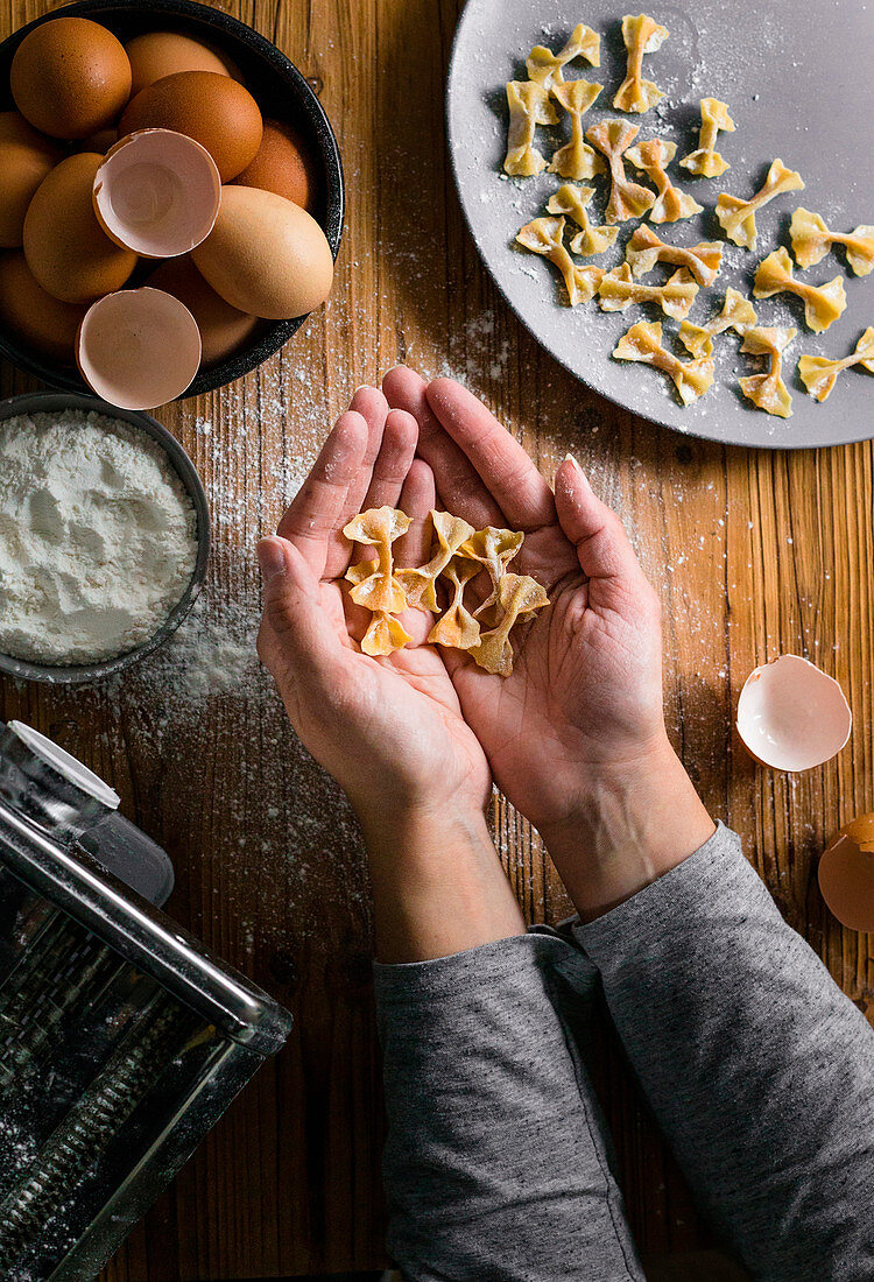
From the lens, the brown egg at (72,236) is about 419 mm away.
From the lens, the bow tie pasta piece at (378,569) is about 486 mm away.
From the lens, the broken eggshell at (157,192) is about 428 mm away.
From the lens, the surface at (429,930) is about 469 mm away.
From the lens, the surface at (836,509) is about 541 mm away.
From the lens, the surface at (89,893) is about 355 mm away.
